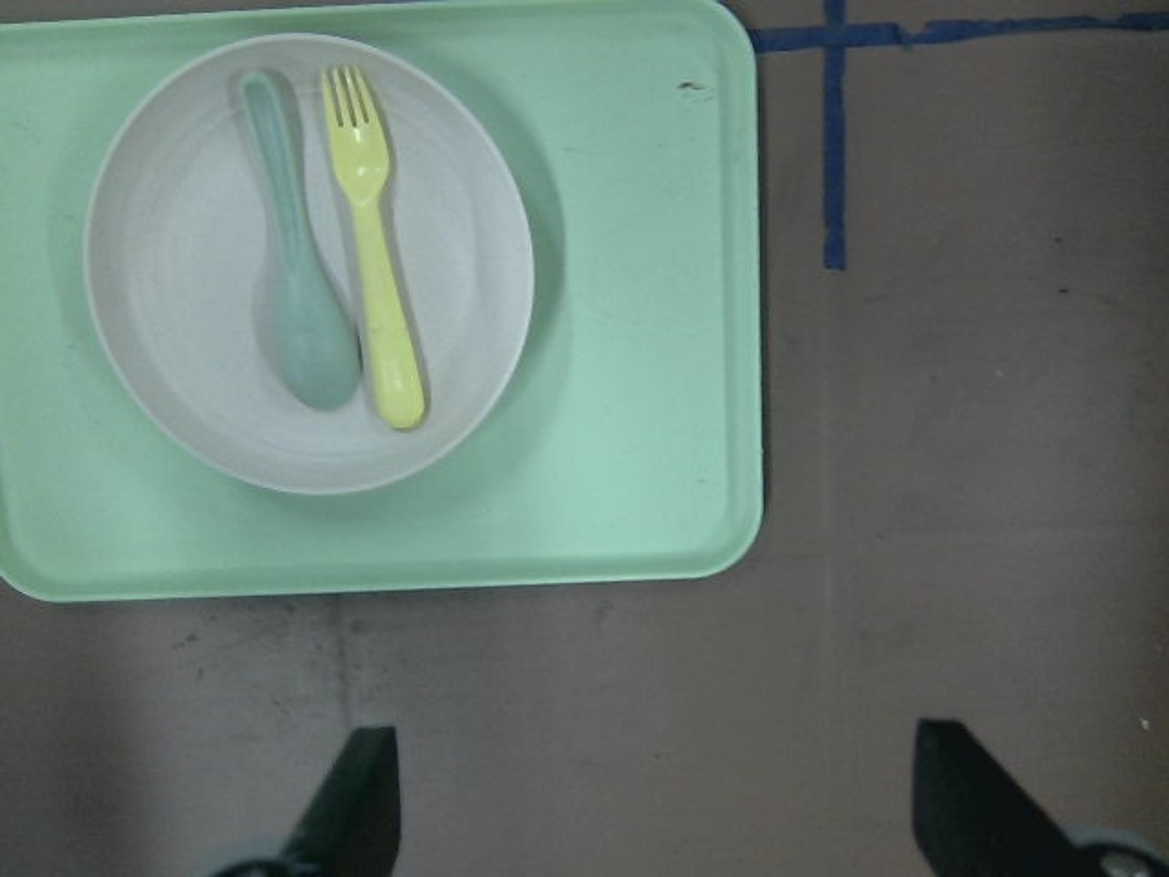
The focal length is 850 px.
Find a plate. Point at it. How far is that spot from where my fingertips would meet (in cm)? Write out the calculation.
Where the fingertips would meet: pixel (651, 746), depth ≈ 16.0 cm
Plate: pixel (179, 245), depth ≈ 39.0 cm
Forward = object depth - fingertip depth = 39.0 - 16.0 = 23.0 cm
Right of the fingertips ≈ -19.9 cm
Down from the fingertips ≈ -14.8 cm
Distance = √(forward² + right² + down²) = √(23.0² + (-19.9)² + (-14.8)²) = 33.8 cm
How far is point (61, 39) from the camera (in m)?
0.38
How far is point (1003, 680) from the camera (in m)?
0.44
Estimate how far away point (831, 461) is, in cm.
41.7
